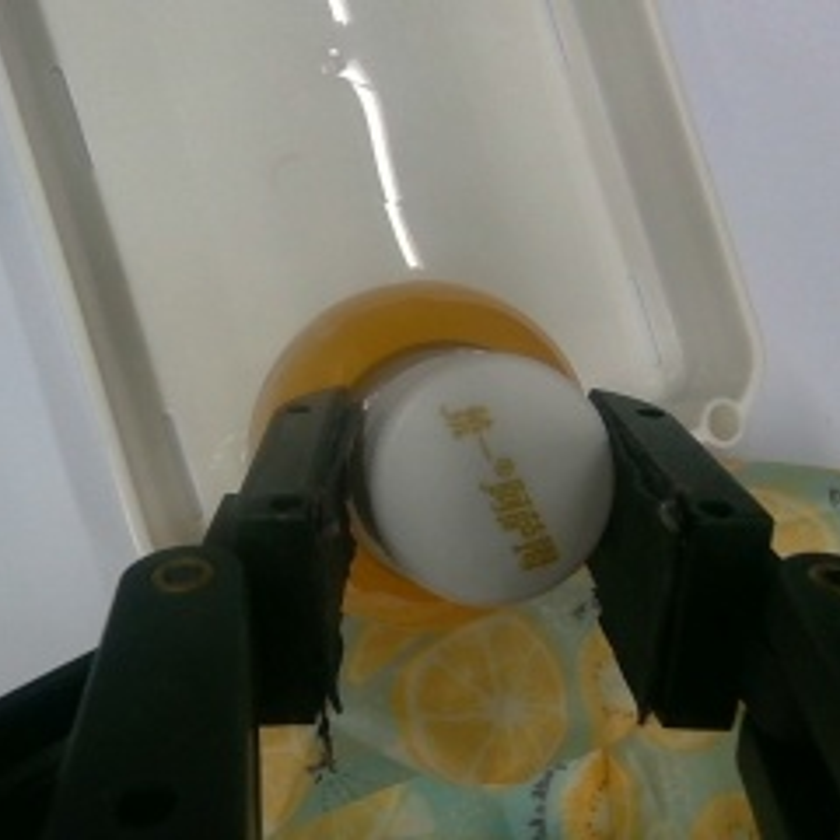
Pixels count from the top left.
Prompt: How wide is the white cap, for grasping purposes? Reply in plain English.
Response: To grasp the white cap, the gripper must open about 3.0cm.

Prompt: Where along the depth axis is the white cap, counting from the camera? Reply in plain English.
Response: The range from the camera to the white cap is 8.8cm.

